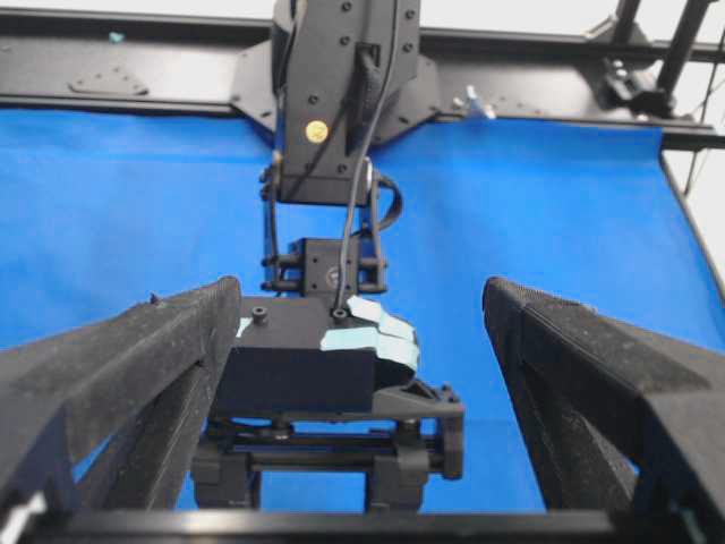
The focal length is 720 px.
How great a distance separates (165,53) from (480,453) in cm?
53.3

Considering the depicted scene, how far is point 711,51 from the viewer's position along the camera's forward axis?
796mm

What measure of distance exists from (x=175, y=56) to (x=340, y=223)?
0.305 metres

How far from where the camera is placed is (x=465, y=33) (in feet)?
2.573

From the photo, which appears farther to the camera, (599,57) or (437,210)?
(599,57)

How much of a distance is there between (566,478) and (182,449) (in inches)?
2.72

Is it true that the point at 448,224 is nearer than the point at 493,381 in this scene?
No

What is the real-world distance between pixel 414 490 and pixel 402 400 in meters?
0.043

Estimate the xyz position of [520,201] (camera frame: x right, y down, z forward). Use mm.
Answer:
(146, -57, 618)

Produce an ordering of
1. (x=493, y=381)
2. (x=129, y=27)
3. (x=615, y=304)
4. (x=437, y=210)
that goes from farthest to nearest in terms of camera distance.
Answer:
1. (x=129, y=27)
2. (x=437, y=210)
3. (x=615, y=304)
4. (x=493, y=381)

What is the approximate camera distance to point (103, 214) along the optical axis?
22.76 inches

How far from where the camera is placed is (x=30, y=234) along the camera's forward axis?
1.836 feet

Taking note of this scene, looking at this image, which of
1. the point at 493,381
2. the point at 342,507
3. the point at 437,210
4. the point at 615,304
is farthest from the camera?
the point at 437,210

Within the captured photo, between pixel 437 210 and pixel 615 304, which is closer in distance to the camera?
pixel 615 304

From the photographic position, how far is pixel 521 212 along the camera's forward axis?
1.994ft

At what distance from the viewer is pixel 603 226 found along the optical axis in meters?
0.602

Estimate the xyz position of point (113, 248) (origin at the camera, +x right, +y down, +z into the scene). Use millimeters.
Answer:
(-182, -14, 554)

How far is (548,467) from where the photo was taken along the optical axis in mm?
127

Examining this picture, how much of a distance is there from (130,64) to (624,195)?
499 millimetres

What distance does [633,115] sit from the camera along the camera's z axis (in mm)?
724

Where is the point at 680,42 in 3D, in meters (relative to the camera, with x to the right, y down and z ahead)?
(0.329, -0.224, 0.715)

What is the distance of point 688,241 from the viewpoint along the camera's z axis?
59.4 cm

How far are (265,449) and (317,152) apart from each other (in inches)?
5.57
